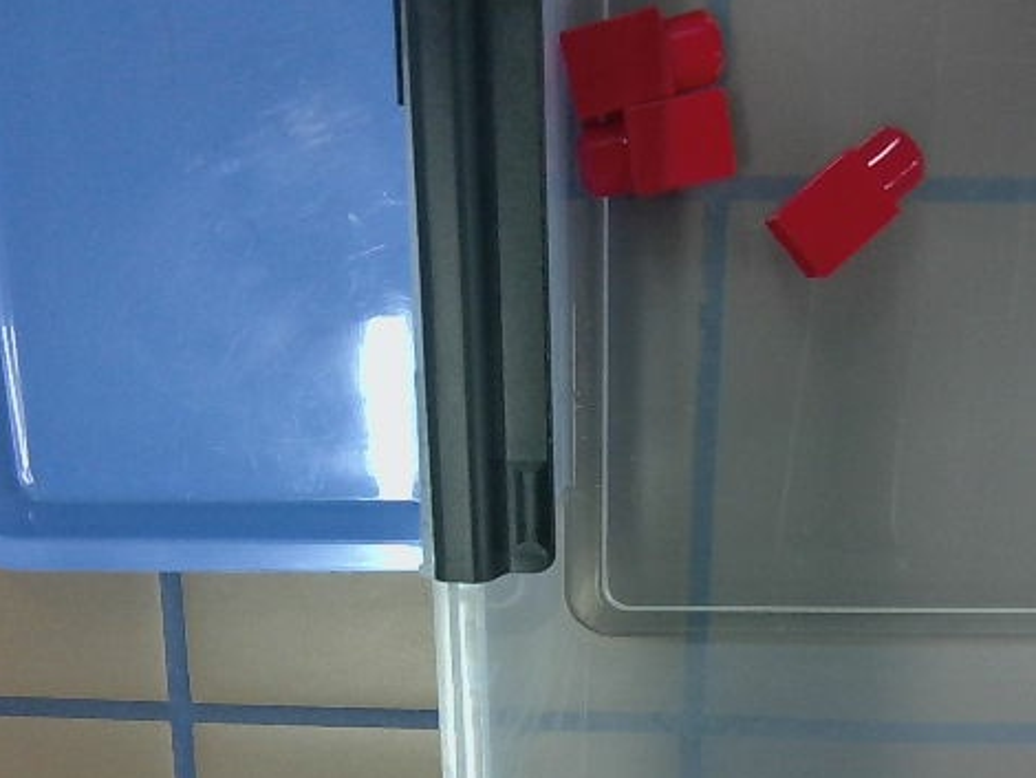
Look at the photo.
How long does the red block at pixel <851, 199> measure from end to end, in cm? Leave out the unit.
6.0
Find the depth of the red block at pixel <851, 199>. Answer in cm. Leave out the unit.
37.7
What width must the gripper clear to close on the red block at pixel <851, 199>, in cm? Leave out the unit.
3.1
